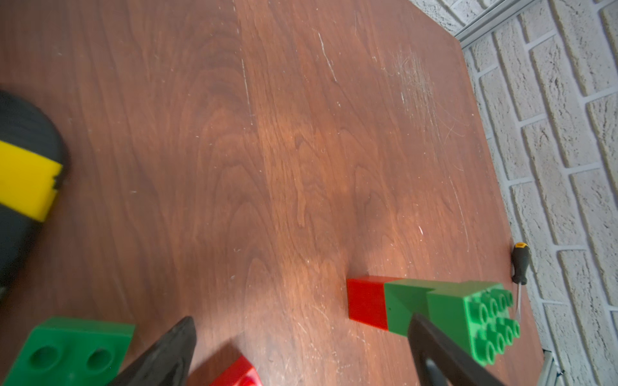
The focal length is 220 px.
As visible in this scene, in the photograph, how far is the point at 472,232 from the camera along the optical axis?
1.185 feet

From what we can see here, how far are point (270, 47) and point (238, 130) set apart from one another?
0.283 feet

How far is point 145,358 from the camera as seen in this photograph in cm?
7.0

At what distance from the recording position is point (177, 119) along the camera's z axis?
13.7 centimetres

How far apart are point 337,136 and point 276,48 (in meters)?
0.093

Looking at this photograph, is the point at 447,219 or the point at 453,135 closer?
the point at 447,219

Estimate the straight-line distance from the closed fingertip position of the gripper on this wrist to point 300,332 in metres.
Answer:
0.074

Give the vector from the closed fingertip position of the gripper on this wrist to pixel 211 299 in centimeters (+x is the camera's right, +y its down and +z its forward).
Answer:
(-5.6, 0.6, 3.4)

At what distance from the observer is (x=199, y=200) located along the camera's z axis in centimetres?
13.5

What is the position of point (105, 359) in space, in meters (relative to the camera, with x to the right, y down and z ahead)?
(-0.082, 0.062, 0.089)

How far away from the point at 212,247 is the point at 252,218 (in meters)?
0.031

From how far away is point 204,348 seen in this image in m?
0.123

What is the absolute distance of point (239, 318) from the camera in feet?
0.446

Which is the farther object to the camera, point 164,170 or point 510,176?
point 510,176

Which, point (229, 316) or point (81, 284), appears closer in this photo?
point (81, 284)

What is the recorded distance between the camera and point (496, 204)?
1.498 feet

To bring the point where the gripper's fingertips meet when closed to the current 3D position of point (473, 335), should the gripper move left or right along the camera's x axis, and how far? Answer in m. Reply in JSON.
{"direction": "right", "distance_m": 0.079}

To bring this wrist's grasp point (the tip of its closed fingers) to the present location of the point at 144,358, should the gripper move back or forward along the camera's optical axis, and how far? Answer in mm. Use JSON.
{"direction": "back", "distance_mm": 25}

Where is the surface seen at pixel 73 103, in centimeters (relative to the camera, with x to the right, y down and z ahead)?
(-11.8, -4.6, 11.0)

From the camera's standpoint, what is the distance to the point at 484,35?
0.530m

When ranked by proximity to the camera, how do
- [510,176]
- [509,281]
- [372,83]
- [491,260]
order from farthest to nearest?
[510,176] → [509,281] → [491,260] → [372,83]

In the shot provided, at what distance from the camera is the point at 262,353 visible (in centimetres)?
14.0

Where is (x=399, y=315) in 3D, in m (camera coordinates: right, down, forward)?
(0.063, 0.072, 0.143)

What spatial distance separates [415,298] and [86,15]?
24.3 centimetres

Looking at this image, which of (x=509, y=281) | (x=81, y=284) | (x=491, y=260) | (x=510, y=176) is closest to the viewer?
(x=81, y=284)

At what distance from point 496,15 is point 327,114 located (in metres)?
0.589

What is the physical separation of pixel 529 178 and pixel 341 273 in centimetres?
57.3
